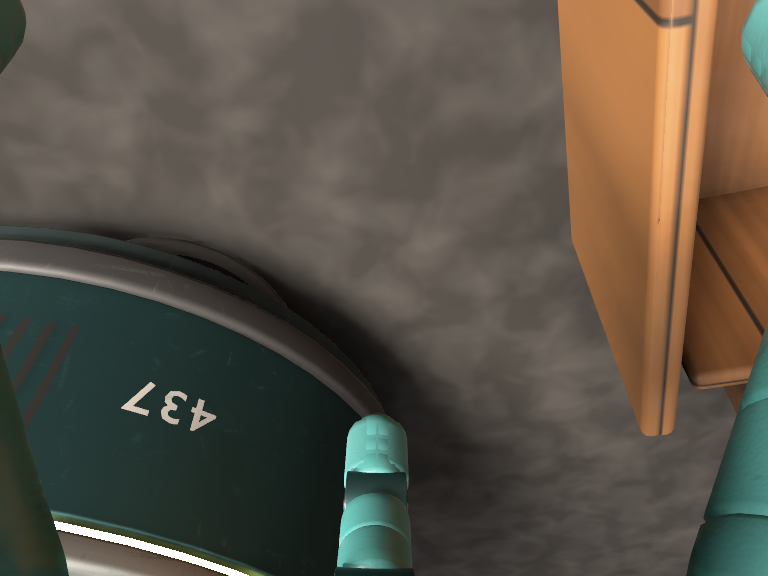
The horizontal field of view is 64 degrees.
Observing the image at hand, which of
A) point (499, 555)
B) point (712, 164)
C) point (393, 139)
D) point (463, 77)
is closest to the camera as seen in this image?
point (712, 164)

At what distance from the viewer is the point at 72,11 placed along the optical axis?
1.131ft

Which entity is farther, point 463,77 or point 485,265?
point 485,265

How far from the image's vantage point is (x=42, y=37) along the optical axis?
35.4 cm

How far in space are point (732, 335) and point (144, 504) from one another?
0.276 metres

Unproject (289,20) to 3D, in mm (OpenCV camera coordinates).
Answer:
(-53, -150, 347)

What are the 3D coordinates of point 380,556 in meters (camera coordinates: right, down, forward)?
(-0.001, 0.063, 0.145)

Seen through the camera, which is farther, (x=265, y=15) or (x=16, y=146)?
(x=16, y=146)

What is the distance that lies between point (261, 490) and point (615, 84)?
259 mm

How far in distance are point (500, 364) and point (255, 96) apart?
0.997ft

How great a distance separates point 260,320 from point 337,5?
0.638ft

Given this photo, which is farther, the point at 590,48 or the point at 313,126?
the point at 313,126

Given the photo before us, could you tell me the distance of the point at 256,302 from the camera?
0.426 meters

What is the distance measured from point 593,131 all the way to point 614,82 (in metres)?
0.047

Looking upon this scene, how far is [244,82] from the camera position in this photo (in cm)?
37.1

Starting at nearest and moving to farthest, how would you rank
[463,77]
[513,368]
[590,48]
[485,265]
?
[590,48], [463,77], [485,265], [513,368]

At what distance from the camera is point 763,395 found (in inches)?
2.48

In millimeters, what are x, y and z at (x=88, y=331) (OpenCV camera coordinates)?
(-161, 24, 337)

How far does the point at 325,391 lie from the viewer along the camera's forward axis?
417 mm

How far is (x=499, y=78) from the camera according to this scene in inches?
14.50

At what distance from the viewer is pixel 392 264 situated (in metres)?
0.465

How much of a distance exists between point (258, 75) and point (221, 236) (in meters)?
0.127

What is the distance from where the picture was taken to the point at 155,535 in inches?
11.06
